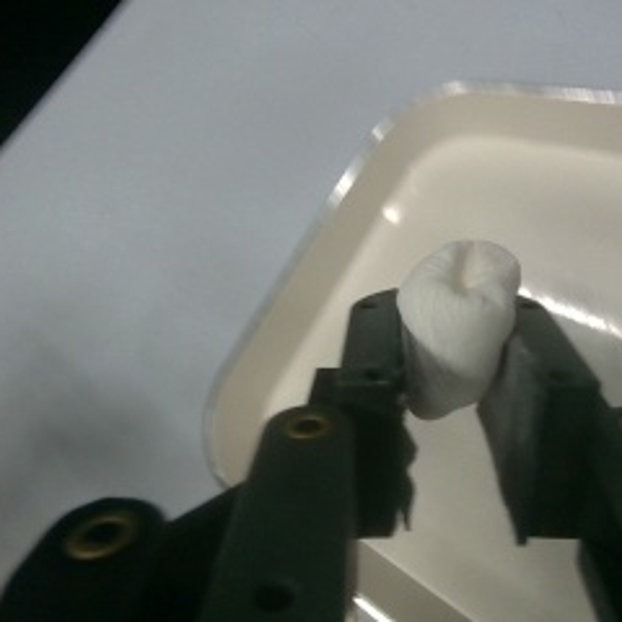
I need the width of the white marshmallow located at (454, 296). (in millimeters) About 16 mm.
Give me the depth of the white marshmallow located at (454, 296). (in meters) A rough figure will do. About 0.09 m.
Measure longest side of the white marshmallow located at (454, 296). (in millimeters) About 28 mm.
